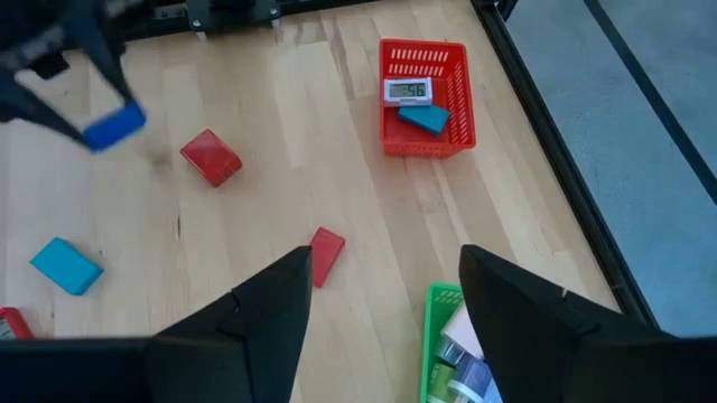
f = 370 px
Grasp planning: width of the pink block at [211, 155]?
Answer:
approx. 44 mm
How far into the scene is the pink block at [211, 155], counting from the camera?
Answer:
approx. 432 mm
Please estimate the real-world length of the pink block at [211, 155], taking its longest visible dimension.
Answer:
approx. 63 mm
